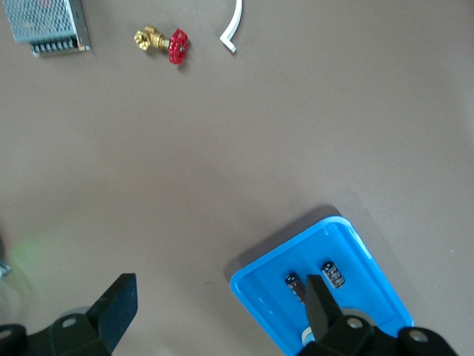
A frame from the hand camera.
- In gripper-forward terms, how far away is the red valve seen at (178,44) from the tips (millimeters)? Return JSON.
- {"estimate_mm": 294}
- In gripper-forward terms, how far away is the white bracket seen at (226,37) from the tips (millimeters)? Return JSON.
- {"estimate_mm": 307}
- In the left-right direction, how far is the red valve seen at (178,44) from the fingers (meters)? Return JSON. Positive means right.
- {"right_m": -0.083}
